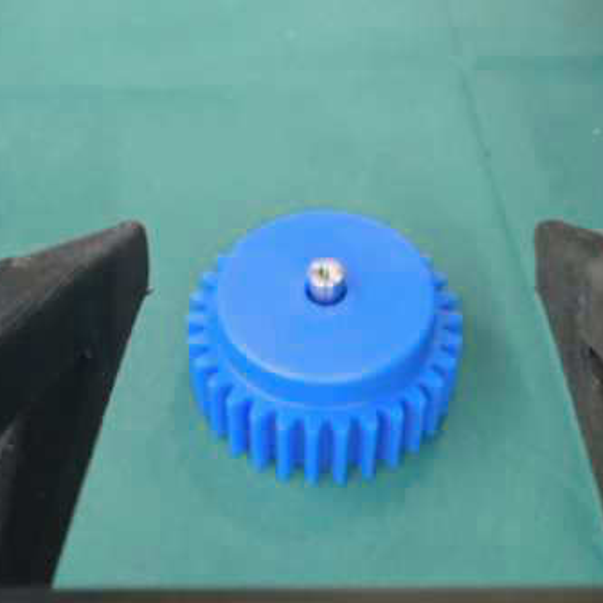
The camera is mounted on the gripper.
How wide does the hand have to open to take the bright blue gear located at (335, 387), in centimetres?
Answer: 8.2 cm
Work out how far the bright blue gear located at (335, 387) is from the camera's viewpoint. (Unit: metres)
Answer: 0.327 m
